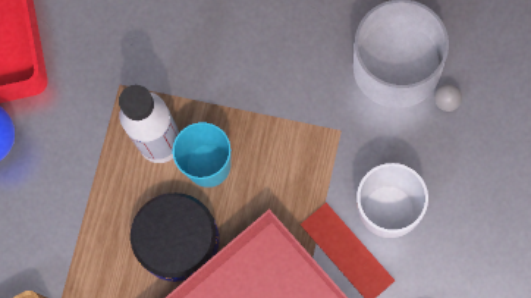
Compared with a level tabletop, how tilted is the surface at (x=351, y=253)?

0 degrees.

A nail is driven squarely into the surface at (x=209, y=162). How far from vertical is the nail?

0 degrees.

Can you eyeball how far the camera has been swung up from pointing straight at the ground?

16 degrees.

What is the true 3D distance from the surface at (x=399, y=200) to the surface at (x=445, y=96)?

11.5 cm.

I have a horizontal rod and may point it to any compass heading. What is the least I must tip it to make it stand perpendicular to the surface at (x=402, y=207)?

89 degrees.

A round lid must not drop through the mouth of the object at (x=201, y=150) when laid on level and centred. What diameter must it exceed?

5.3 cm.

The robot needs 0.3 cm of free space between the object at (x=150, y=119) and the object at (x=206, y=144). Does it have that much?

Yes.

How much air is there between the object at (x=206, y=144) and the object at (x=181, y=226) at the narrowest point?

1.5 cm.

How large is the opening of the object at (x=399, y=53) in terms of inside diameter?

8.6 cm.

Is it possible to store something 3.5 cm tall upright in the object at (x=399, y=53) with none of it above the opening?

Yes.

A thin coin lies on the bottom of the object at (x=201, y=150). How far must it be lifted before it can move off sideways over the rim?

5.6 cm.

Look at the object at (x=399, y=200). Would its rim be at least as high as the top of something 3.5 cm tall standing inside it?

Yes.

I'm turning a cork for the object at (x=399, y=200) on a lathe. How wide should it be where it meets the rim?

6.2 cm.

